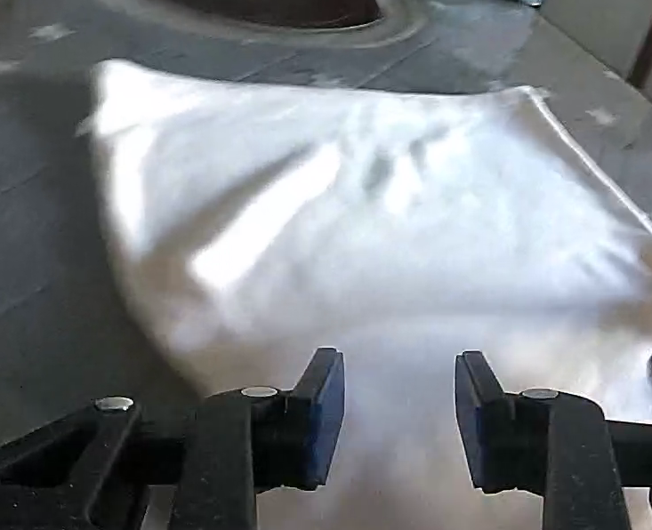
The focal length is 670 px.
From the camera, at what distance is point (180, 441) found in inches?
3.67

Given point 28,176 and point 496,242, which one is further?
point 496,242

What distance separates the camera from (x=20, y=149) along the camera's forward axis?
0.278 metres

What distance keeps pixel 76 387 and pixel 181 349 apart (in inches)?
1.45

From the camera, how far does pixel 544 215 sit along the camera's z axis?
0.330 meters

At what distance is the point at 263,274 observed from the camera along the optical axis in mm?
246

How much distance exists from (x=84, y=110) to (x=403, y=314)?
19.1 centimetres

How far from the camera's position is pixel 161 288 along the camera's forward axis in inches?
8.65

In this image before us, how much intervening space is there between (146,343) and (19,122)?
15.1 centimetres

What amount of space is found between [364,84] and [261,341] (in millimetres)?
245

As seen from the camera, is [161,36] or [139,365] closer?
[139,365]

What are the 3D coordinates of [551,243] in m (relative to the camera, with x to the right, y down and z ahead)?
(0.110, -0.010, 0.311)

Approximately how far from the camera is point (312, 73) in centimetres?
40.6

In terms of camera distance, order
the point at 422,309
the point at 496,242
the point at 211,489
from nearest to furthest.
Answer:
the point at 211,489 → the point at 422,309 → the point at 496,242

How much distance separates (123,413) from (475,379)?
62mm

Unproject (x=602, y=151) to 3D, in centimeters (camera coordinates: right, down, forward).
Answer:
(19.1, -7.7, 42.4)

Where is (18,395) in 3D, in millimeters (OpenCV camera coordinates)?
(-96, 41, 187)

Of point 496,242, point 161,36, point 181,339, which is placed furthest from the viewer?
point 161,36

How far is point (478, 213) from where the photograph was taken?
315 millimetres

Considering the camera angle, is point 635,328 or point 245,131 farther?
point 245,131

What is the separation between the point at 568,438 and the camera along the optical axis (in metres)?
0.084

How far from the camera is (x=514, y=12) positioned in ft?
2.124

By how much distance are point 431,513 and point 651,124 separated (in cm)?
44.6
